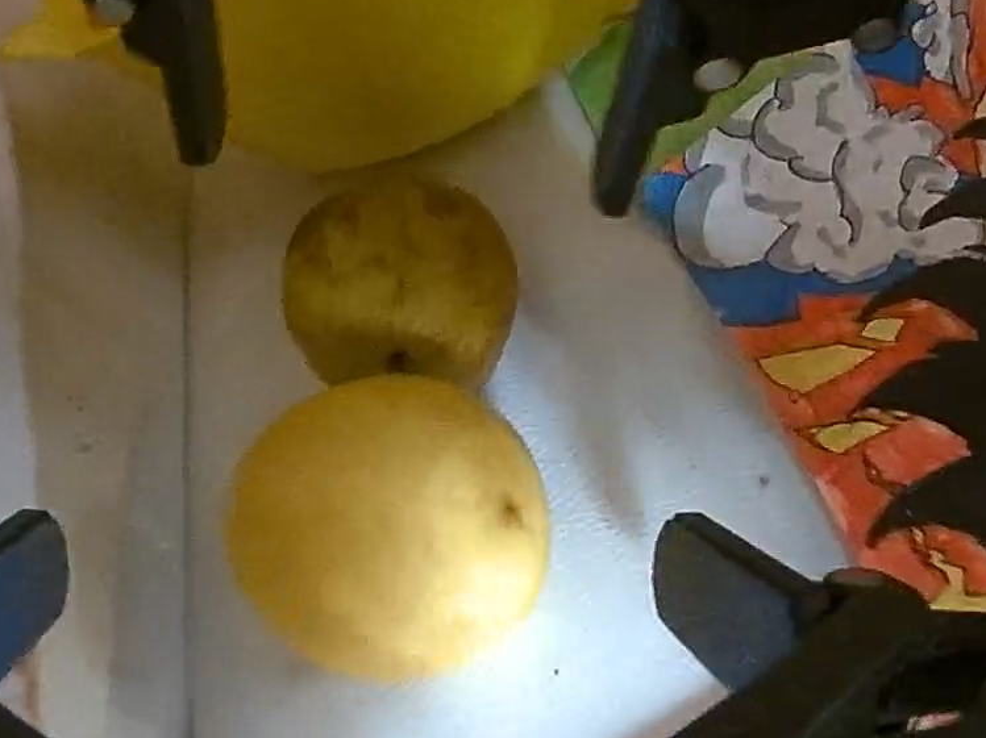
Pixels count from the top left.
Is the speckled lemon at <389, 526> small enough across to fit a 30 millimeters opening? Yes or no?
no
